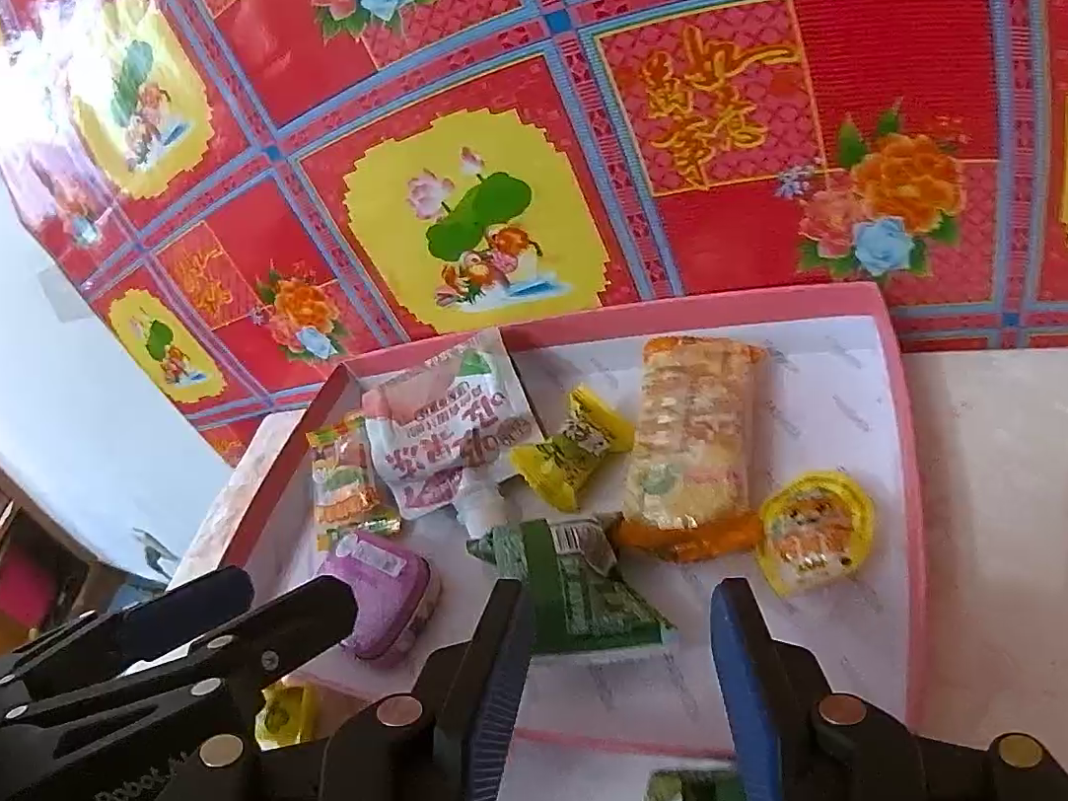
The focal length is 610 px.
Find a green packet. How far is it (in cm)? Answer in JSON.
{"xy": [594, 616], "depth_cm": 16.0}
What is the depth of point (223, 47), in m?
0.172
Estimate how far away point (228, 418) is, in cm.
39.2
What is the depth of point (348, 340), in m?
0.302
